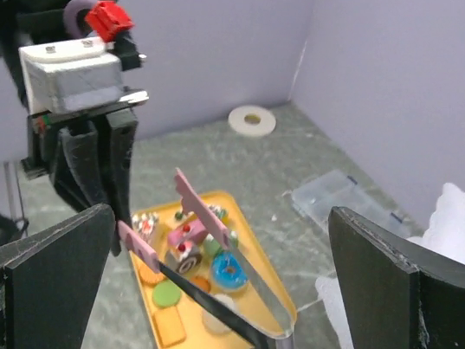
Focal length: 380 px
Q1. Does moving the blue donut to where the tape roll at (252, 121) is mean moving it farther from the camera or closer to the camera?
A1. farther

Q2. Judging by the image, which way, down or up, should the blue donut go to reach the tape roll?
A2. up

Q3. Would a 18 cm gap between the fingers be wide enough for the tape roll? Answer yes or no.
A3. yes

